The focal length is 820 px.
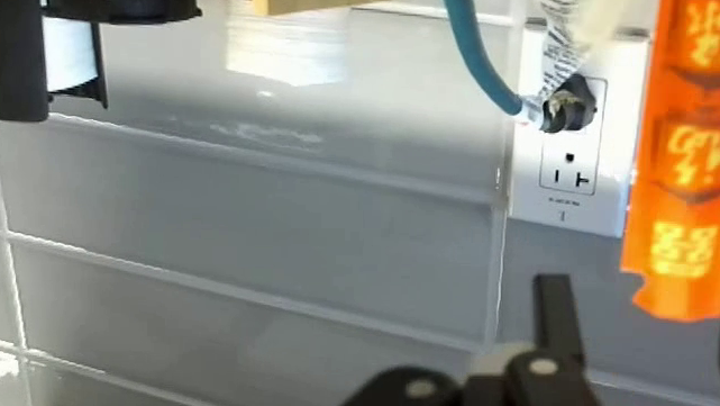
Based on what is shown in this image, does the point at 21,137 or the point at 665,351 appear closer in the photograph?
the point at 665,351

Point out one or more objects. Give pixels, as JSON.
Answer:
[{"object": "knife", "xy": [708, 59]}]

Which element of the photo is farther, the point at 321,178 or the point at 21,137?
the point at 21,137

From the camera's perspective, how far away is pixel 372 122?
1.720ft

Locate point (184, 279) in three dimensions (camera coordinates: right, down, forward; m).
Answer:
(-0.127, 0.057, 0.637)

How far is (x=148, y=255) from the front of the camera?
647 mm

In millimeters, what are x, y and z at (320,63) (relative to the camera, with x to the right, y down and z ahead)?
(-19, -71, 436)

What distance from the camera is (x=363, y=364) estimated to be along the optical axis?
1.914 feet

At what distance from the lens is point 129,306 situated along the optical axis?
2.203 feet

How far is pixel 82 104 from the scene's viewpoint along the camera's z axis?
63.1 centimetres

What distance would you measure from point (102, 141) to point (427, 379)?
0.551 meters

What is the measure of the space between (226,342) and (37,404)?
225 mm

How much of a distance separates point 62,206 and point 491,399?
60.2cm

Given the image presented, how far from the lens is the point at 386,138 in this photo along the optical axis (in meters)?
0.522

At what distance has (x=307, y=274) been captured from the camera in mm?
583

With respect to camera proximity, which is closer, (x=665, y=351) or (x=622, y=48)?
(x=622, y=48)

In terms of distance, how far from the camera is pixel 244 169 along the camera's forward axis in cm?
58.2

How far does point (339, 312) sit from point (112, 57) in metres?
0.233
